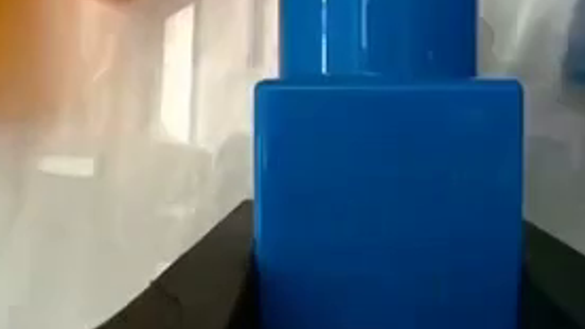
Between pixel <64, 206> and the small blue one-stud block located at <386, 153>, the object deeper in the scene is pixel <64, 206>.
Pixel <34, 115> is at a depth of twelve centimetres.
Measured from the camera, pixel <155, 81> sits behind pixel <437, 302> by four centimetres.
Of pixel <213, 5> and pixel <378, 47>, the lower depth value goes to pixel <378, 47>.
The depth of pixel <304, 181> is eight centimetres.
